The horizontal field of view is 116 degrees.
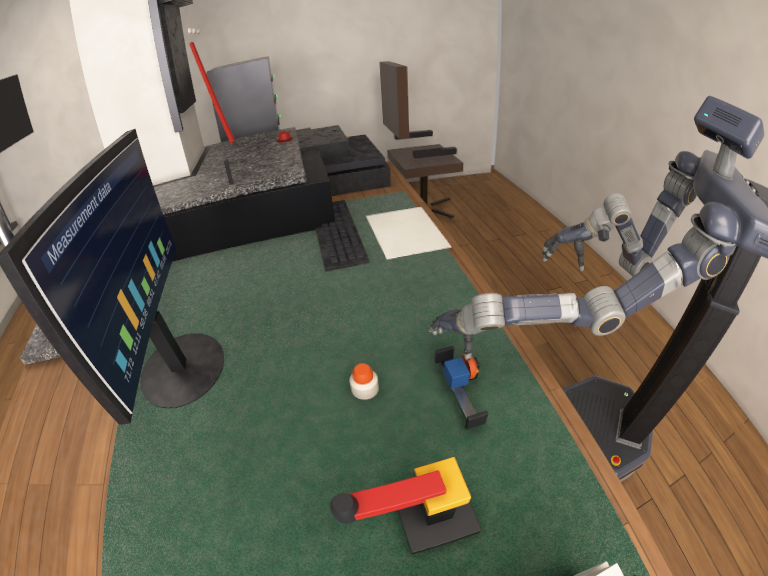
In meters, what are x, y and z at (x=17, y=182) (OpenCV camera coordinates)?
(-3.827, -1.102, 2.525)

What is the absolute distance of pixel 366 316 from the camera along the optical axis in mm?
1266

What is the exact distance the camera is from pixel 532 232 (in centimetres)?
303.3

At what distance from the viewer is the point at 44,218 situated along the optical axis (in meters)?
0.495

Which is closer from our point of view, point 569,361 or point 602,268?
point 569,361

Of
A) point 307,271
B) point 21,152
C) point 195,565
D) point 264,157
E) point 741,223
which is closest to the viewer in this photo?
point 741,223

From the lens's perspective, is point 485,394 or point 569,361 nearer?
point 485,394

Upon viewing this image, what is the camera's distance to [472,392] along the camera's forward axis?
1006 millimetres

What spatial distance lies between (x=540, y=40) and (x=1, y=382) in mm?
5425

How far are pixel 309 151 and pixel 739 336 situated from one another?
272.0 cm

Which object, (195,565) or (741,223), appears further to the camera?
(195,565)

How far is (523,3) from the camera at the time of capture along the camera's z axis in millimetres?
2639

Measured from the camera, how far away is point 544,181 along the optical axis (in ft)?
10.714

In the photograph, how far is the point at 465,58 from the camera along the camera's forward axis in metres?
3.175

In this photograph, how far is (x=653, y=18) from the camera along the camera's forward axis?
1505 mm

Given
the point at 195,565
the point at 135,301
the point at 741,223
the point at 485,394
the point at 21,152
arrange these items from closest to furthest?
1. the point at 741,223
2. the point at 195,565
3. the point at 135,301
4. the point at 485,394
5. the point at 21,152

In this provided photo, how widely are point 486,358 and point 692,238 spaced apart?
0.672m

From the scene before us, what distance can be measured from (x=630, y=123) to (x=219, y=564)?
3061 millimetres

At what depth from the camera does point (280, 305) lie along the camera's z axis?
133.1cm

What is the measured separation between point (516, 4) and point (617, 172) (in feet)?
6.362

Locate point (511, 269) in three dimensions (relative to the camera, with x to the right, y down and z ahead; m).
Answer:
(0.928, -0.135, 2.652)

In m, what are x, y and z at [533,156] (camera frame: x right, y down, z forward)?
(1.448, -1.274, 3.329)

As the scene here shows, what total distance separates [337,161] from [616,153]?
6.519ft
